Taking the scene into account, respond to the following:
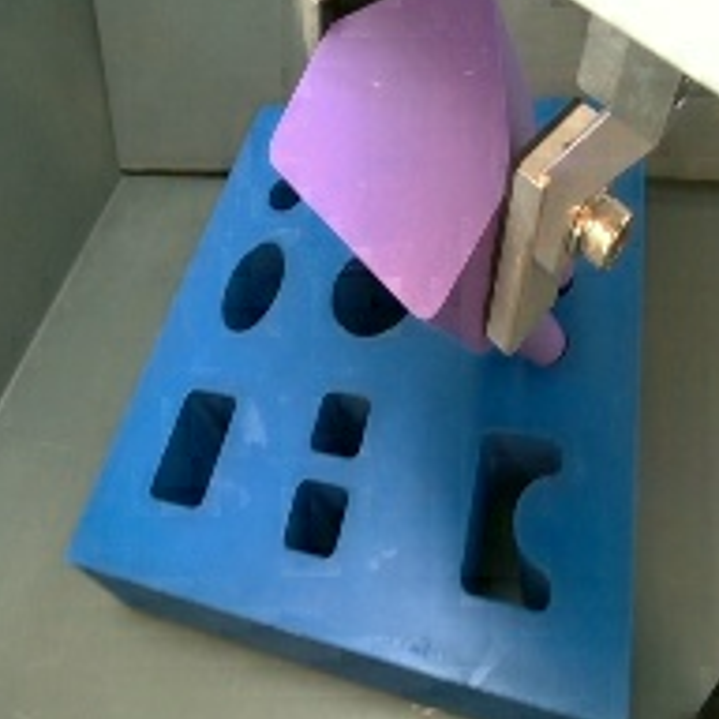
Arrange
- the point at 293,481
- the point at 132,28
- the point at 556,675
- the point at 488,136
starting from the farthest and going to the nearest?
the point at 132,28 → the point at 293,481 → the point at 556,675 → the point at 488,136

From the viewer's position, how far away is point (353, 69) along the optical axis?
5.30 inches

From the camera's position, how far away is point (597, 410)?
9.07 inches

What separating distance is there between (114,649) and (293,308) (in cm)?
15.3

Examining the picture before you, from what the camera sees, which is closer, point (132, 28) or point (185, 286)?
point (185, 286)

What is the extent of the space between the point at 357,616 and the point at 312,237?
151 millimetres

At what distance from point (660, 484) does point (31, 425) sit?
1.182 feet

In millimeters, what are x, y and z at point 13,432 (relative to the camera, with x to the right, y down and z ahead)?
(-217, 34, 378)

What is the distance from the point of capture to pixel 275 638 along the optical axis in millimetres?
239

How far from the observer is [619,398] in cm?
23.1

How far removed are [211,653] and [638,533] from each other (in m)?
0.197

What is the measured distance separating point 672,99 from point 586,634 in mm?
152

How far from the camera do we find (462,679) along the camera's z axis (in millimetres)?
202

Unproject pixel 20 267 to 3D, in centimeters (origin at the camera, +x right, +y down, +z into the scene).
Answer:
(-23.0, -4.7, 40.6)

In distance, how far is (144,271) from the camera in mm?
413

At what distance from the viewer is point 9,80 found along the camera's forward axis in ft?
1.321

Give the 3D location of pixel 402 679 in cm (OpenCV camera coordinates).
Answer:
(1.6, 9.0, 22.0)

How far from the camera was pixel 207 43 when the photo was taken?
1.371ft

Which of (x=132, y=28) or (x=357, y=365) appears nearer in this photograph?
(x=357, y=365)

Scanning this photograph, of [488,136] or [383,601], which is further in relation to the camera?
[383,601]

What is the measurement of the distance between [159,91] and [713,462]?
0.406 metres

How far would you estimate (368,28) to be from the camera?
135mm

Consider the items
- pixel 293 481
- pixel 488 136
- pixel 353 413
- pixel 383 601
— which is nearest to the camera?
pixel 488 136
